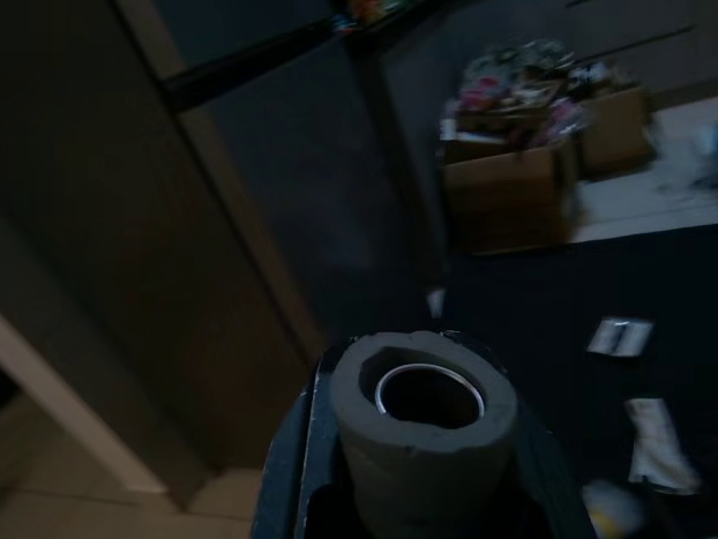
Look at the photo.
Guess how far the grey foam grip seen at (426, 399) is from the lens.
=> Approx. 7.3 centimetres.
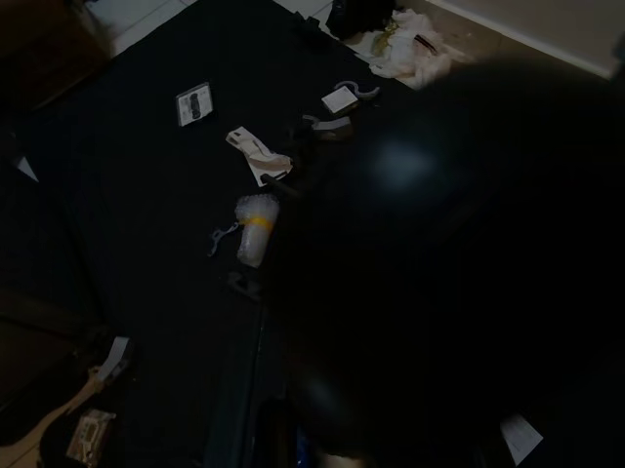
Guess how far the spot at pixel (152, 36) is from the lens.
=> Approx. 130.6 centimetres.
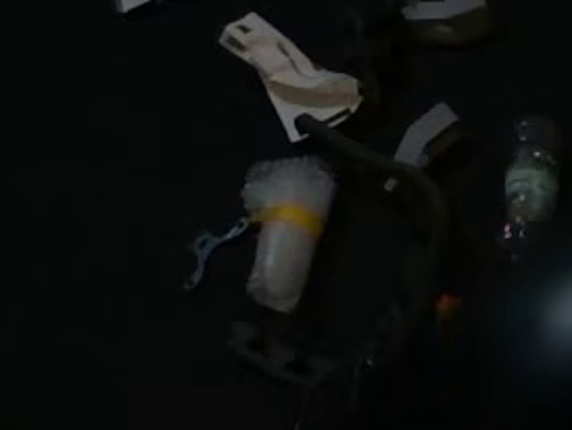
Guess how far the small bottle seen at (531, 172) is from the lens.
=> Approx. 75.6 centimetres.
